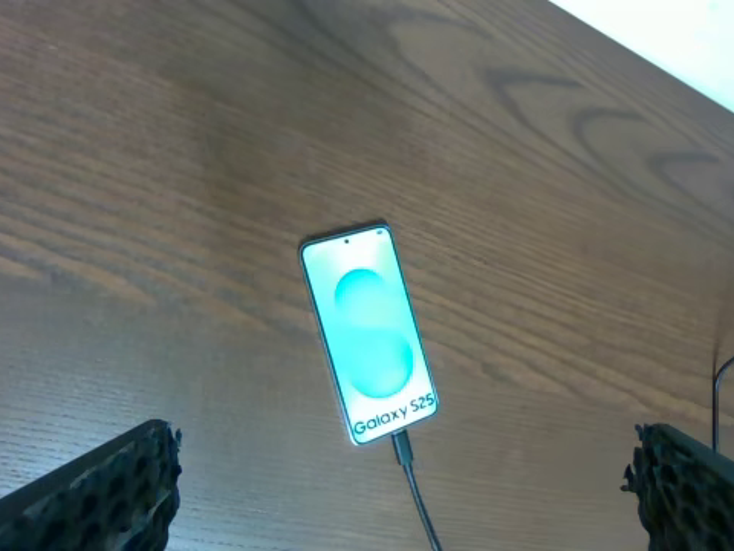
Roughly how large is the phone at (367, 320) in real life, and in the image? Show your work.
True span ≈ 14.9 cm
Endpoints: (342, 229), (397, 430)
Apparent span = √((397 - 342)² + (430 - 229)²) = 208 px
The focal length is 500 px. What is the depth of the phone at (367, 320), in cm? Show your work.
Depth = focal length × true span / apparent span = 500 × 14.9 / 208 = 35.8 cm
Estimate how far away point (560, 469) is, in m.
0.43
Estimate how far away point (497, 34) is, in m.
0.43
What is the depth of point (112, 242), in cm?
30.1
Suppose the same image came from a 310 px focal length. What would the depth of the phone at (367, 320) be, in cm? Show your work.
Depth = focal length × true span / apparent span = 310 × 14.9 / 208 = 22.2 cm
